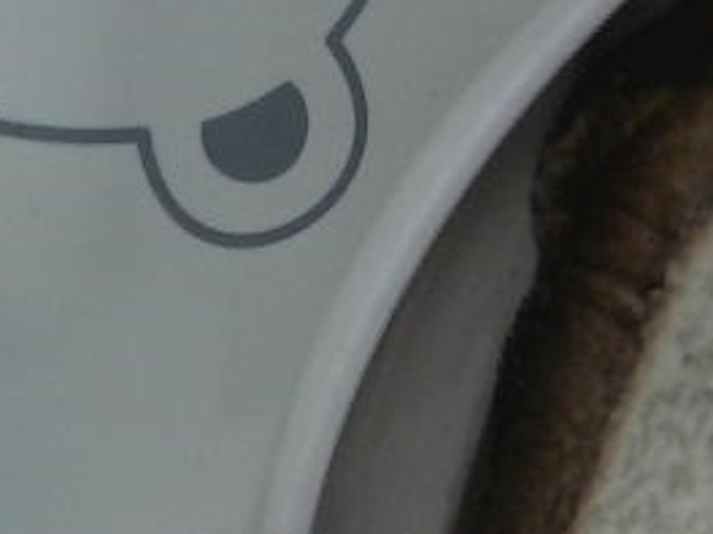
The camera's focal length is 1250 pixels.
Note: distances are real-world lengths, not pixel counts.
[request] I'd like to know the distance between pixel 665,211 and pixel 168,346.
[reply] 7.2 centimetres
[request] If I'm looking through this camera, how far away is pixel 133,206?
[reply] 17.9 centimetres
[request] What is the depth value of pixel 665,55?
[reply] 17.0 centimetres
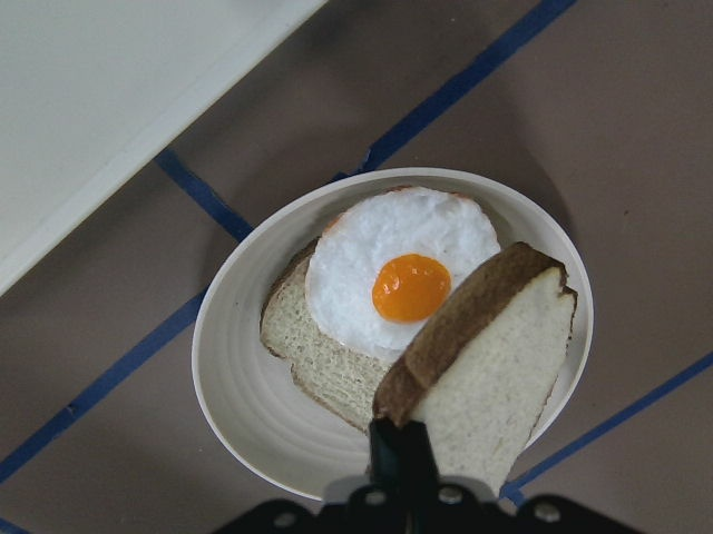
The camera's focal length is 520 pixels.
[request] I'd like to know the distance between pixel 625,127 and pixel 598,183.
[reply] 2.8 centimetres
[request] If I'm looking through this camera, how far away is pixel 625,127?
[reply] 24.3 centimetres
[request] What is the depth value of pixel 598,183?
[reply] 25.4 centimetres
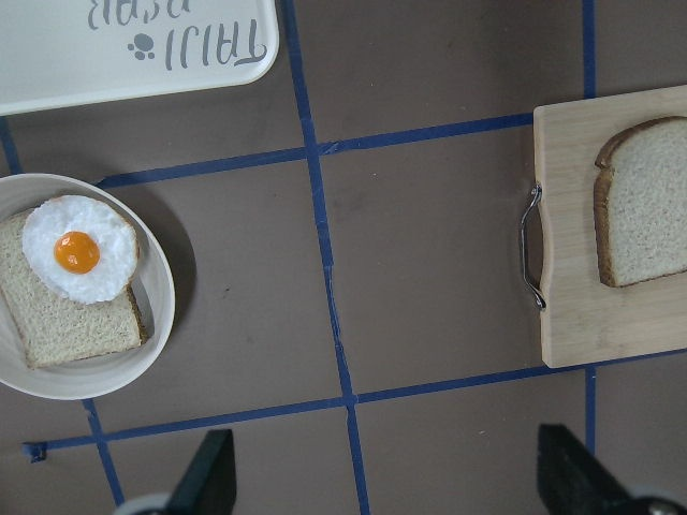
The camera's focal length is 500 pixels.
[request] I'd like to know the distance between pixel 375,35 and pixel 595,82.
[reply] 18.8 centimetres
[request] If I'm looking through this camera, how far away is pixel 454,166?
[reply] 42.8 centimetres
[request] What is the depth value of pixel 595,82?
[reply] 41.5 centimetres
